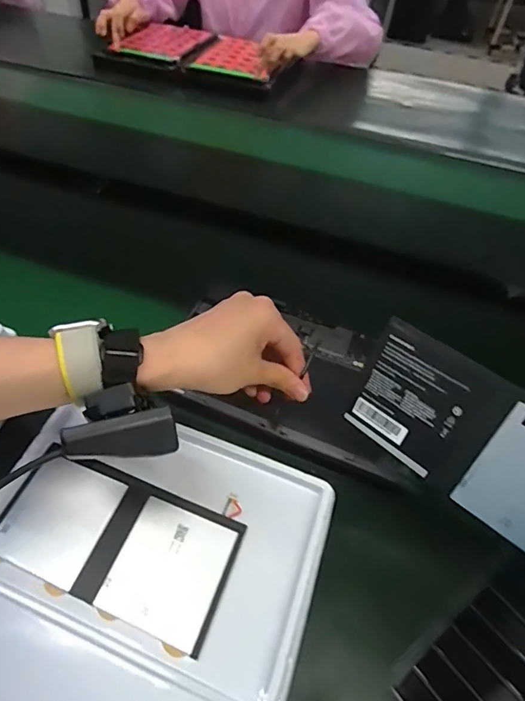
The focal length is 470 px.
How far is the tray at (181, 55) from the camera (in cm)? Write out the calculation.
Edges: (96, 53), (269, 82)
Physical size ≈ 39.1 cm
Size in pixels = √((269 - 96)² + (82 - 53)²) = 175 px
Distance from the camera = focal length · physical size / size in pixels = 470 · 39.1 / 175 = 105.0 cm
